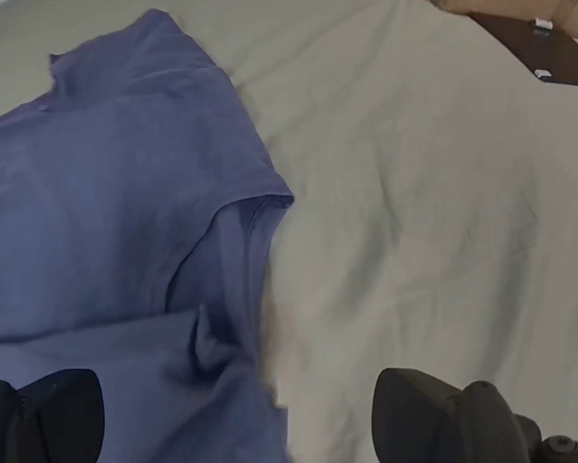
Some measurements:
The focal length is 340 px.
How far does the camera sit from the point at (483,220)?
Answer: about 22.7 cm
is the point at (504,161) closer than 50 cm to the camera
Answer: yep
Does the point at (390,104) appear deeper in the image than the point at (265,206)?
Answer: yep
I want to know how far the point at (320,343) is from the camera.
Answer: about 18.6 cm
Checking: how far is the point at (205,295) from my camera right now?
Answer: about 19.3 cm
Measure the point at (320,343) to the point at (265,206), straight line.
Answer: about 9.4 cm
Find the depth of the point at (56,90).
Answer: about 29.6 cm
